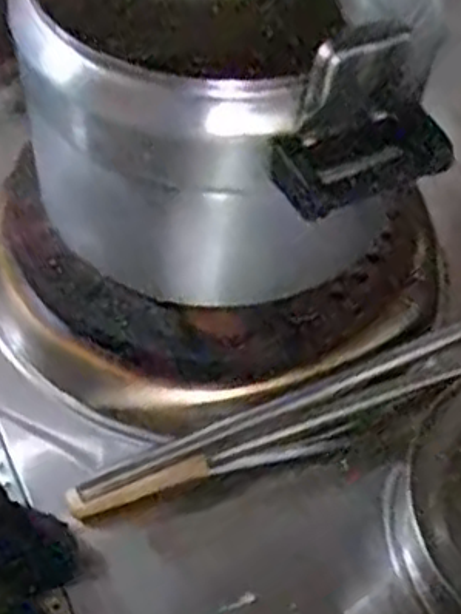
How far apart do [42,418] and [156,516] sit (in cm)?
15.0

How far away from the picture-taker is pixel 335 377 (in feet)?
2.830

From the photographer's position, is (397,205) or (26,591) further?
(397,205)

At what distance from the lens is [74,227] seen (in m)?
0.927

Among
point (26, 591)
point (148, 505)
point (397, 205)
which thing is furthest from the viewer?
point (397, 205)

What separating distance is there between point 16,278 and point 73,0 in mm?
277

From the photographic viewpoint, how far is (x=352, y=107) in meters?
0.700

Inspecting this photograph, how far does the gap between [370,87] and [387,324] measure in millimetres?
277

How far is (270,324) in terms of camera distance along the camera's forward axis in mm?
872

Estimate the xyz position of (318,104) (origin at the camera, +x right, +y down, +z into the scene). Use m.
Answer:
(0.061, -0.140, 0.684)

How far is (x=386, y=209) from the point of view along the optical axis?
2.913 ft

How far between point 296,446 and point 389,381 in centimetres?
10.6

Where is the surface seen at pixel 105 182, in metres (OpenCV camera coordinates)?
(-0.112, -0.110, 0.855)

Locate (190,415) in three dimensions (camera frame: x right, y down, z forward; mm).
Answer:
(-37, 101, 868)

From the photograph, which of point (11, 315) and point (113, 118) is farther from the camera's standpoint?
point (11, 315)

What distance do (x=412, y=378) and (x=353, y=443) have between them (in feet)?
0.266

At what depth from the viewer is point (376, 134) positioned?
2.389 feet

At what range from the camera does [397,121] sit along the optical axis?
2.398ft

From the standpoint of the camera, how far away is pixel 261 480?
85.5 centimetres

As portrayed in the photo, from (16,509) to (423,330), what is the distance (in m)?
0.415

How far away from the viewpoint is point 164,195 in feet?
2.714

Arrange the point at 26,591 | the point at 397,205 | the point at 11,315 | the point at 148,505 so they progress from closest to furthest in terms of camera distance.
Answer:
the point at 26,591 → the point at 148,505 → the point at 397,205 → the point at 11,315

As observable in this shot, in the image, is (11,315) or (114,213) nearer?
(114,213)
